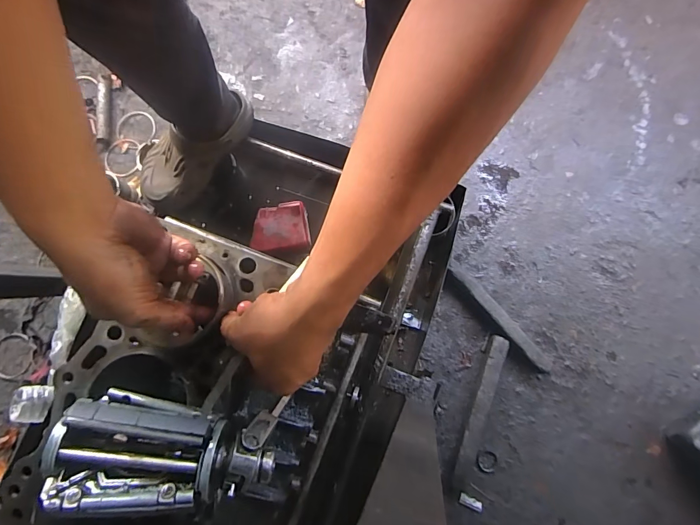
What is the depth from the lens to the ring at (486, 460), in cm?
84.7
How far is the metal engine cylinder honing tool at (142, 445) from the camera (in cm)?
31.4
